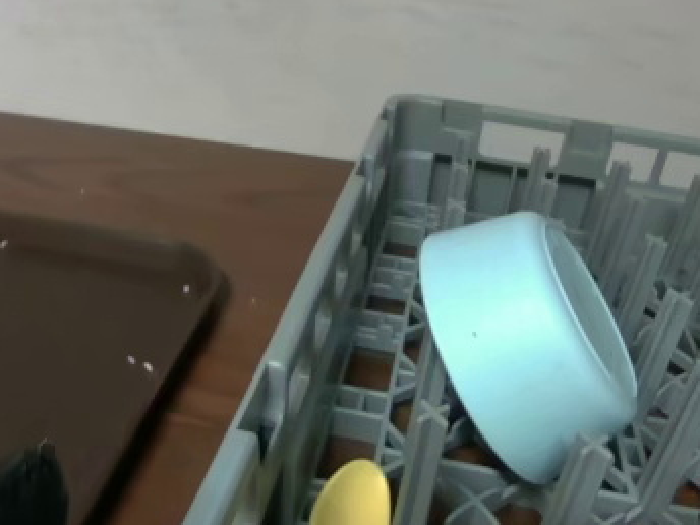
Measured along the approach axis, the fingertips are short of the yellow spoon near (353, 505) by 5 inches.
Depth aside, aligning with the yellow spoon near (353, 505) needs a move of 0 inches left and 5 inches down.
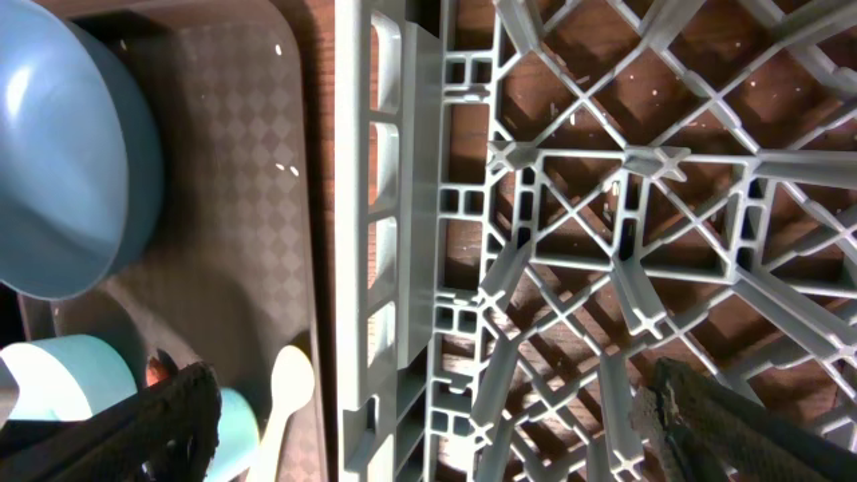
Measured along the approach axis, the fingertips are short of the brown tray near (212, 301) by 8 inches.
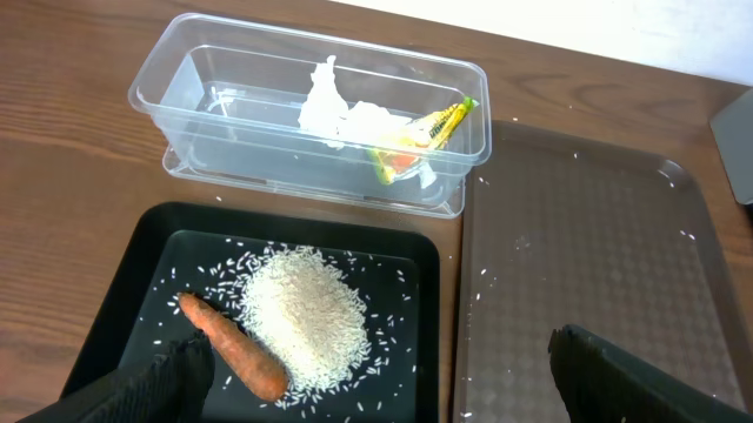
Measured along the approach axis, the fingertips are short of the black tray near (184, 230) by 10 inches.
